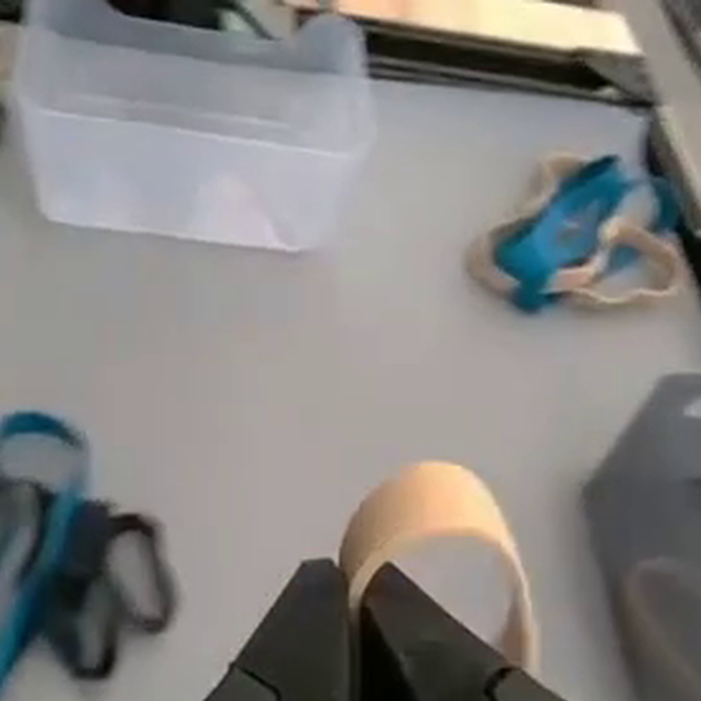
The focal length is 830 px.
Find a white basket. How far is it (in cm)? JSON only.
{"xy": [239, 173], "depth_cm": 46.2}
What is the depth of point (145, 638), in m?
0.370
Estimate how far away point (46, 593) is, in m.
0.361
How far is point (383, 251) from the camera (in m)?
0.532
